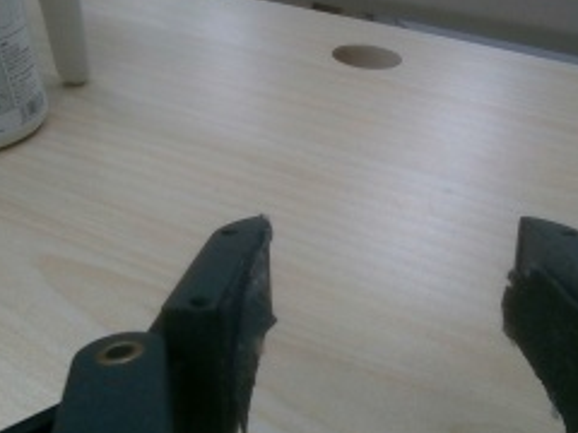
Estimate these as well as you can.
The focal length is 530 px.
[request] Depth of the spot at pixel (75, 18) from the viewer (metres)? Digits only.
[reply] 0.288
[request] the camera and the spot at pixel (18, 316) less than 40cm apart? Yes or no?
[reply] yes
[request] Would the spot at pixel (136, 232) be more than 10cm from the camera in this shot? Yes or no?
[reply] yes
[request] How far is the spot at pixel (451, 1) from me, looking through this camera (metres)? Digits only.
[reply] 1.531
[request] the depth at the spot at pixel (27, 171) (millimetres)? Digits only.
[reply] 236
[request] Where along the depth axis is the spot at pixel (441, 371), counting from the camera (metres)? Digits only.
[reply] 0.153
